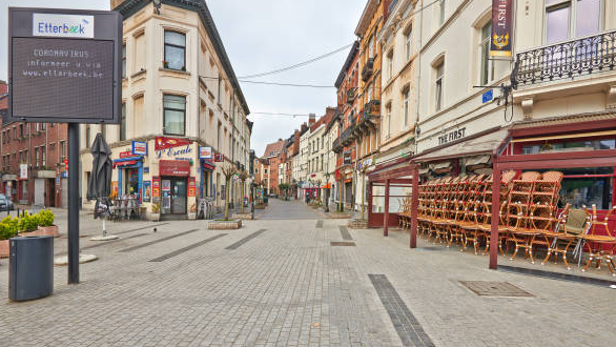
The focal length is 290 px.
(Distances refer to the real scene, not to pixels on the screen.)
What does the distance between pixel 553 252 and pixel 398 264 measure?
410 centimetres

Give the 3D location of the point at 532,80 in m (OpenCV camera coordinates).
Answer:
(5.62, -2.33, 7.21)

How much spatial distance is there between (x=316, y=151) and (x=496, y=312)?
43778 millimetres

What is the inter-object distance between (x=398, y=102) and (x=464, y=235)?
10290 mm

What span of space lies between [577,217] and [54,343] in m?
9.27

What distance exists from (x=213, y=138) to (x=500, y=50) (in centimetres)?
1873

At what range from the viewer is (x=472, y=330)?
337 cm

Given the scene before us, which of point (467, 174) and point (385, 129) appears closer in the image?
point (467, 174)

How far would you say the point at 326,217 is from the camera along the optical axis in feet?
66.2

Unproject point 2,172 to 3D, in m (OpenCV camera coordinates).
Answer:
(-38.04, -0.06, 35.78)

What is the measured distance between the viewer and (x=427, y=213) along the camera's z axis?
10739 millimetres

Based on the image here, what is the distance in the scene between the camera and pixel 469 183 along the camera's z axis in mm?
8405

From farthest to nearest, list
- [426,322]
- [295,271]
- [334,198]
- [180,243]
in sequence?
1. [334,198]
2. [180,243]
3. [295,271]
4. [426,322]

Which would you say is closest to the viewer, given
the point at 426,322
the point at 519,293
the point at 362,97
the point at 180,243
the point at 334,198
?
the point at 426,322

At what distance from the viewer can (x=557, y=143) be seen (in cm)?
737

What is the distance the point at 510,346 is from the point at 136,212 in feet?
58.1

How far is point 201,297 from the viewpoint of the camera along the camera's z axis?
4.40 m

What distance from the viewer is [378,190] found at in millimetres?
19633

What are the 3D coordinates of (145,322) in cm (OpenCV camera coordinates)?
(-200, 183, 352)

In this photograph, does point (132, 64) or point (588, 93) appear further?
point (132, 64)

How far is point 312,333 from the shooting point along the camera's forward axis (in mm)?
3291

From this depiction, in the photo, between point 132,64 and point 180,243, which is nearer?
point 180,243

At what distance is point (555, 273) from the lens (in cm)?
578
